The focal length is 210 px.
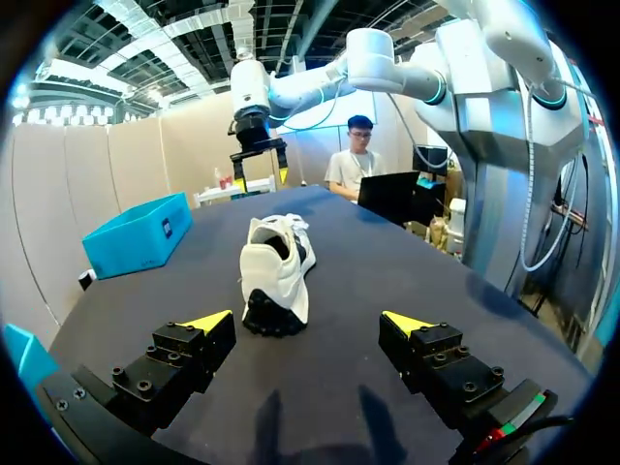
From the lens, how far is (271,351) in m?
0.22

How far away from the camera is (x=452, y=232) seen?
5.330 feet

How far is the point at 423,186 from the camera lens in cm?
206.1

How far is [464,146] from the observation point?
1.487 feet

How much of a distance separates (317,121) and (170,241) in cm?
173.8

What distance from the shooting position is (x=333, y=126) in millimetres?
1771

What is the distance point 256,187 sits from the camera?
1801mm

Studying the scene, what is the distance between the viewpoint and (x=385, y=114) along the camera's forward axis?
6.818ft

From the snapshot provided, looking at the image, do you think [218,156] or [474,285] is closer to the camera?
[474,285]

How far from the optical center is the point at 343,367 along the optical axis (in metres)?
0.19

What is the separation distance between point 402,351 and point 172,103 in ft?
19.95

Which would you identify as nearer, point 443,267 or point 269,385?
point 269,385

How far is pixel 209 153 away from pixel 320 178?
136.5 centimetres

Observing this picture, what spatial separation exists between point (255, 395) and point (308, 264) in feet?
0.81

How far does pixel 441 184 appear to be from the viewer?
2.06m

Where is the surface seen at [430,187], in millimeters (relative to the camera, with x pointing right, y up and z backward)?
(1401, 570, -2004)

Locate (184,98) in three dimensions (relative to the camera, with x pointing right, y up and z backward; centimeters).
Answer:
(-315.6, 353.7, -360.6)

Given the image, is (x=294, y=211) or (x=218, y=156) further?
(x=218, y=156)

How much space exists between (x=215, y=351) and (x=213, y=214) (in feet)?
2.83

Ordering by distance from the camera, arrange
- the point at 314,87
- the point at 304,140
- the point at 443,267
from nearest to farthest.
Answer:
1. the point at 443,267
2. the point at 314,87
3. the point at 304,140

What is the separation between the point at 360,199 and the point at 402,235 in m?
0.54

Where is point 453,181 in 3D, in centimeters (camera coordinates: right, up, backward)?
(189.7, 72.4, -211.3)

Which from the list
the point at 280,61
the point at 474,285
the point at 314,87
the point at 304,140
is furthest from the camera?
the point at 280,61
